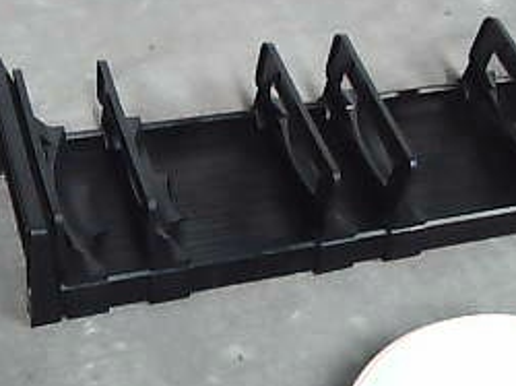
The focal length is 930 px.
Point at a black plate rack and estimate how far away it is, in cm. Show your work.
Location: (112, 228)
Endpoints: (343, 36), (383, 256)
Apparent size = sqrt((383 - 343)**2 + (256 - 36)**2) = 224 px
Actual size ~ 13.1 cm
Depth = focal length * actual size / apparent size = 930 * 13.1 / 224 = 54.4 cm
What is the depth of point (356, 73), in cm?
53.6
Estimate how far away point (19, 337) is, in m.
0.484
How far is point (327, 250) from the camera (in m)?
0.520
